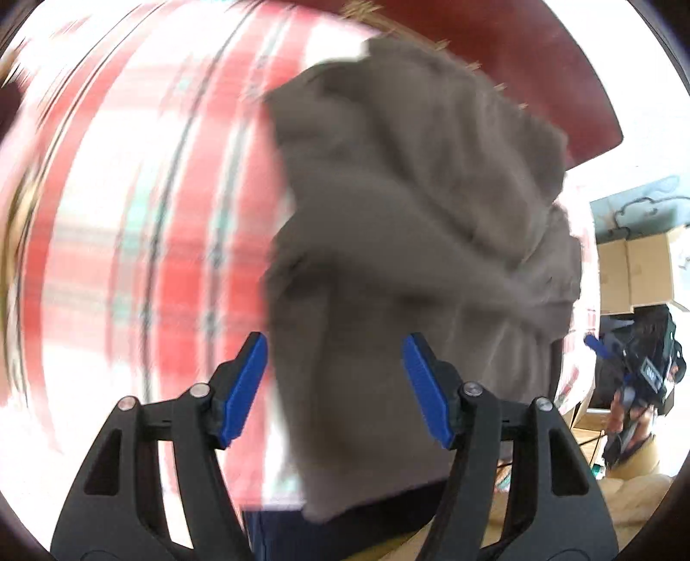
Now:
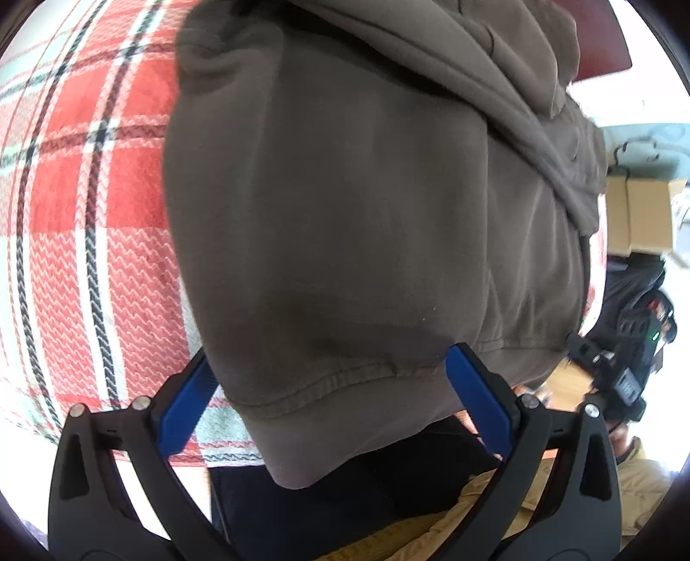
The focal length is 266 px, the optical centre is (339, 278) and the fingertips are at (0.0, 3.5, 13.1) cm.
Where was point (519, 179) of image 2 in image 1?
[486, 326]
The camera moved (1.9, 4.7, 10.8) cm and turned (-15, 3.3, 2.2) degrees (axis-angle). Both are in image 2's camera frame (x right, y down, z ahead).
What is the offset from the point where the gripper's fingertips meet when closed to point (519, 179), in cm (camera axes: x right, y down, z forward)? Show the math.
Match in image 1: (486, 326)
Lens distortion: too large to triangulate
Estimated depth: about 15.6 cm
Right of the camera: about 13.5 cm
Down from the camera: about -7.4 cm
From the fingertips = (right, down, depth) - fingertips = (13.5, -7.4, 15.6) - (0.0, 3.5, 13.1) = (13.5, -10.9, 2.5) cm
Would closing now pinch that exact spot? no
